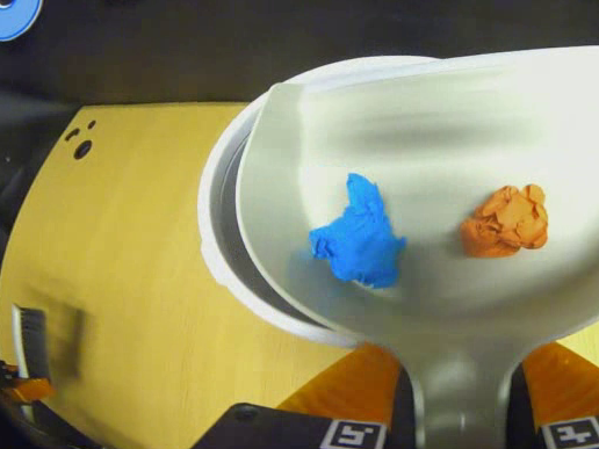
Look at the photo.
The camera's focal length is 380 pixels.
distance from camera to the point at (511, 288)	13.2 cm
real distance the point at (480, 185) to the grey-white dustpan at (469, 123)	3.4 cm
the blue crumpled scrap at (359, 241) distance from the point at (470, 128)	8.0 cm
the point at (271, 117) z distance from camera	19.3 cm
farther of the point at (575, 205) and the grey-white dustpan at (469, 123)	The grey-white dustpan at (469, 123)
